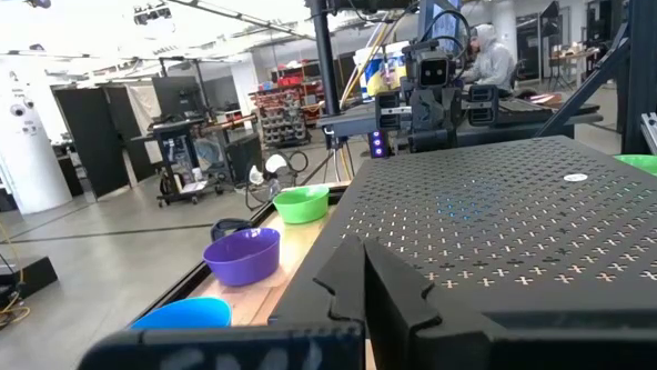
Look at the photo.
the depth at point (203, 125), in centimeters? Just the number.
368.2

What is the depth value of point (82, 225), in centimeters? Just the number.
368.4

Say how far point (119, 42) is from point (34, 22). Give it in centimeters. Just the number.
79.0

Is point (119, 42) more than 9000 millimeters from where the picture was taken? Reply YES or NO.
NO

